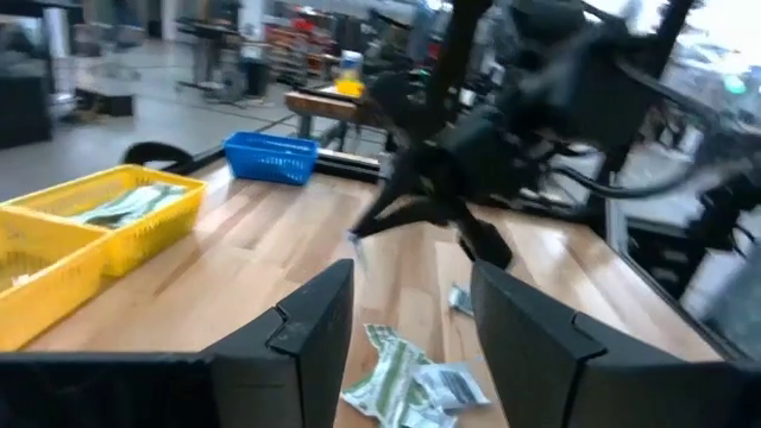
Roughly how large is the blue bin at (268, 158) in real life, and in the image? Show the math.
Physical size: about 14.7 cm
Opposite edges: (225, 152), (313, 163)
Size in pixels = sqrt((313 - 225)^2 + (163 - 152)^2) = 89 px
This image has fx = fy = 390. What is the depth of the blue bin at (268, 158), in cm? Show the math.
Distance = focal length * physical size / size in pixels = 390 * 14.7 / 89 = 64.4 cm
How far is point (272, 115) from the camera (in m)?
3.91
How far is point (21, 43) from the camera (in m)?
3.00
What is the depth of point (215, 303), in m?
0.36
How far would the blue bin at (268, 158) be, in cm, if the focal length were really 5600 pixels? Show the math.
Distance = focal length * physical size / size in pixels = 5600 * 14.7 / 89 = 924.9 cm
